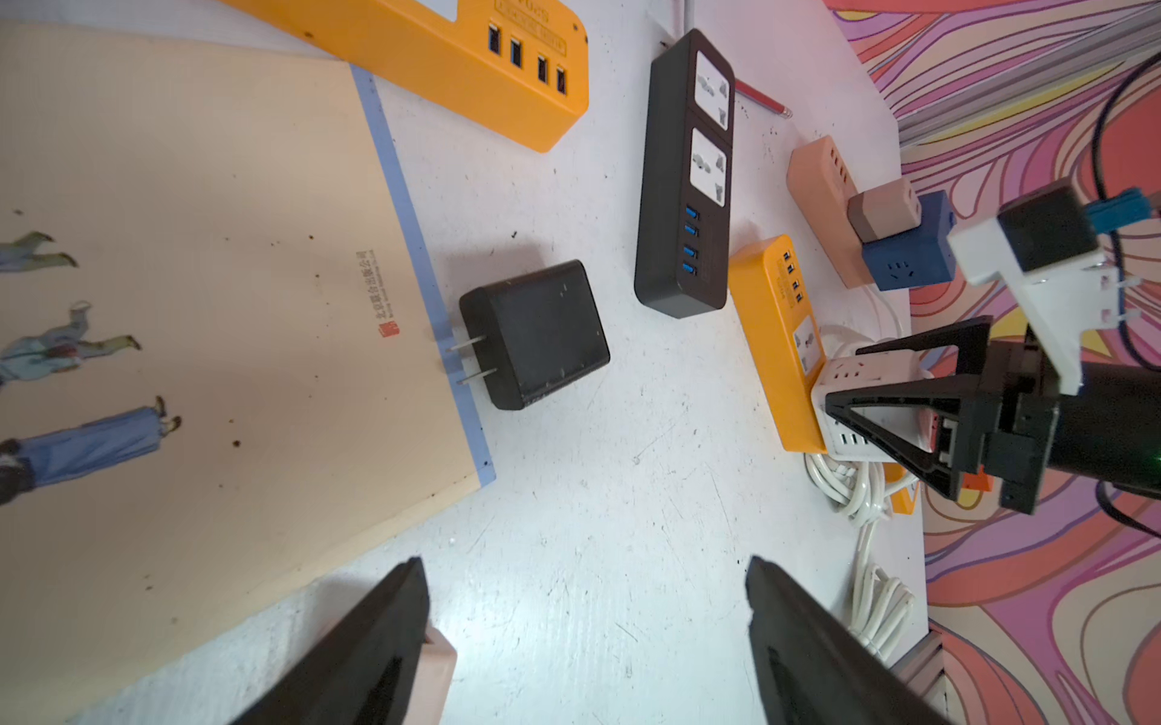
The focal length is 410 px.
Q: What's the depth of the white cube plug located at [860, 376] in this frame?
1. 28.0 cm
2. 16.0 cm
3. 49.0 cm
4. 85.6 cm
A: 1.
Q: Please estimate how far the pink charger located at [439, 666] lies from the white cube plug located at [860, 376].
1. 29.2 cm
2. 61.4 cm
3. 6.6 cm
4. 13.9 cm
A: 1.
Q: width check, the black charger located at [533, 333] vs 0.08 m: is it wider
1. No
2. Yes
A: 1.
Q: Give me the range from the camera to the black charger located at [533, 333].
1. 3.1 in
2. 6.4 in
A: 2.
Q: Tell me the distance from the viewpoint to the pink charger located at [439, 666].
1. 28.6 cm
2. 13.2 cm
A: 2.
